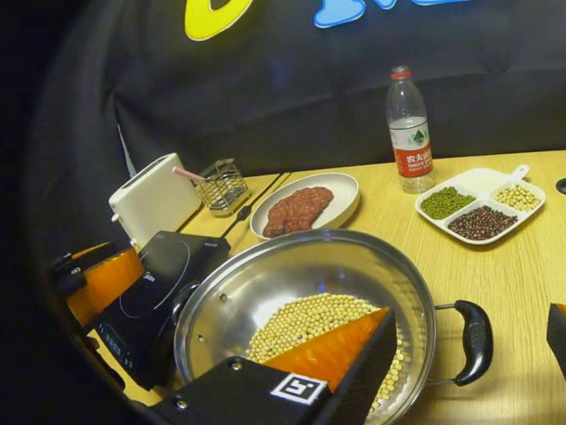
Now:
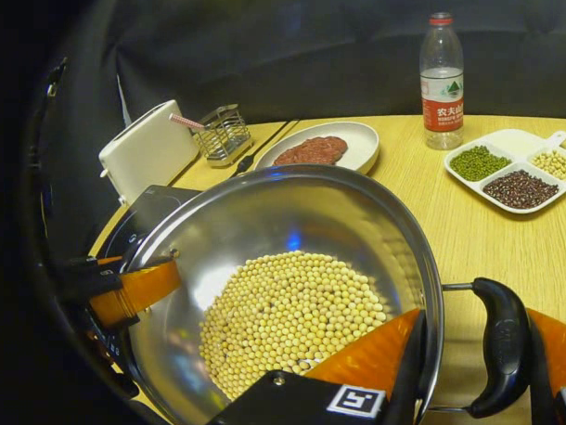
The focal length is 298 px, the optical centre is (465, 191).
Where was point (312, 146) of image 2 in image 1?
[301, 196]
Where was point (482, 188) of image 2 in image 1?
[447, 225]
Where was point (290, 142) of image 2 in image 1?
[283, 193]
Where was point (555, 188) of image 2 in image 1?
[514, 219]
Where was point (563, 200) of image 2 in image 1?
[522, 229]
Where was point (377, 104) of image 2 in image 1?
[357, 154]
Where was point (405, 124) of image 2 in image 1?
[384, 172]
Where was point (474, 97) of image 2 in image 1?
[443, 141]
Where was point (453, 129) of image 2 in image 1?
[424, 173]
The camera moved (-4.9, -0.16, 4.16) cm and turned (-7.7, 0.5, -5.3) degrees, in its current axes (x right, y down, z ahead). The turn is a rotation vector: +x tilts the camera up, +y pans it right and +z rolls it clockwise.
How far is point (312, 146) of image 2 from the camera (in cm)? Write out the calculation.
Match in image 1: (301, 196)
Lens distortion: too large to triangulate
Depth ≈ 41.9 cm
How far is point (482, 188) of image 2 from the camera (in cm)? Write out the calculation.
Match in image 1: (447, 225)
Lens distortion: small
With the camera's turn undone = (447, 225) rotated by (7.7, -0.5, 5.3) degrees = (443, 183)
Shift in x = 443 − 482 = -39 px
Pixels from centre = 443 − 465 = -22 px
Depth = (focal length × move right − pixels from centre × move ahead) / shift = (298 × (-4.9) − (-22) × 4.16) / (-39) = (-1460.2 − (-91.52)) / (-39) = -1368.68 / (-39) = 35.1 cm
